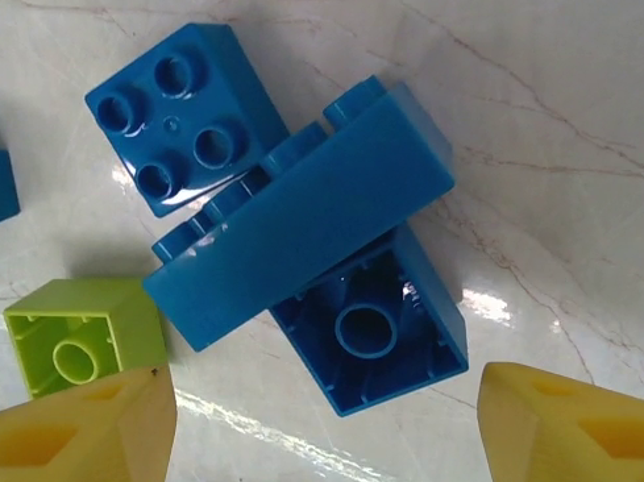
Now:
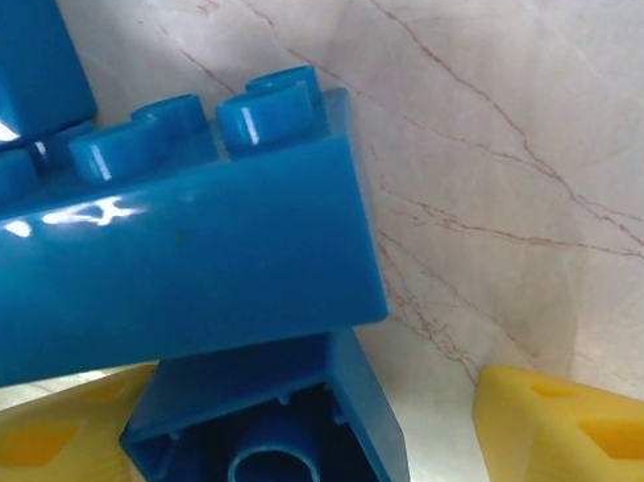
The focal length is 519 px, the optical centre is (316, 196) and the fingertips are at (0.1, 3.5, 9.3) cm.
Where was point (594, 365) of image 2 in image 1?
[617, 268]
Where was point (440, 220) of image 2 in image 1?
[481, 159]
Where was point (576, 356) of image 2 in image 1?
[600, 261]
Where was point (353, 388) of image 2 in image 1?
[413, 262]
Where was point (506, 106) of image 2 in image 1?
[518, 72]
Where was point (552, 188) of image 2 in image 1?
[561, 128]
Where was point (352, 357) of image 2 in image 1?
[412, 246]
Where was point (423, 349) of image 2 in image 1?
[480, 259]
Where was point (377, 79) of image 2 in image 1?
[427, 64]
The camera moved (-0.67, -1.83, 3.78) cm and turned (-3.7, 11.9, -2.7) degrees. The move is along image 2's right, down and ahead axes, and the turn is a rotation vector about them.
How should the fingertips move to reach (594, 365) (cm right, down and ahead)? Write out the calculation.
Match in image 1: (617, 268)
Lens distortion: small
Corrected for the turn = (617, 268) rotated by (3.7, -11.9, 2.7) degrees = (483, 239)
Shift in y = 239 - 365 = -126 px
Pixels from centre = 239 - 196 = 43 px
Depth = (focal length × move down - pixels from centre × move ahead) / shift = (519 × (-1.83) - 43 × 3.78) / (-126) = (-949.77 - 162.54) / (-126) = -1112.31 / (-126) = 8.8 cm
Right of the camera = (x - centre x) × depth / focal length = (594 - 316) × 8.8 / 519 = 4.7 cm
Down from the camera = (y - centre y) × depth / focal length = (365 - 196) × 8.8 / 519 = 2.9 cm
From the fingertips = (right, down, depth) - fingertips = (4.7, 2.9, 8.8) - (0.1, 3.5, 9.3) = (4.6, -0.6, -0.5) cm
Between the fingers? maybe
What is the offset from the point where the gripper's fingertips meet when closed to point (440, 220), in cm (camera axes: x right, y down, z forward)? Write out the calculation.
Match in image 1: (481, 159)
Lens distortion: small
Corrected for the turn = (481, 159) rotated by (3.7, -11.9, 2.7) degrees = (371, 132)
Shift in y = 132 - 220 = -88 px
Pixels from centre = 132 - 196 = -64 px
Depth = (focal length × move down - pixels from centre × move ahead) / shift = (519 × (-1.83) - (-64) × 3.78) / (-88) = (-949.77 - (-241.92)) / (-88) = -707.85 / (-88) = 8.0 cm
Right of the camera = (x - centre x) × depth / focal length = (440 - 316) × 8.0 / 519 = 1.9 cm
Down from the camera = (y - centre y) × depth / focal length = (220 - 196) × 8.0 / 519 = 0.4 cm
From the fingertips = (right, down, depth) - fingertips = (1.9, 0.4, 8.0) - (0.1, 3.5, 9.3) = (1.8, -3.1, -1.3) cm
Between the fingers? no
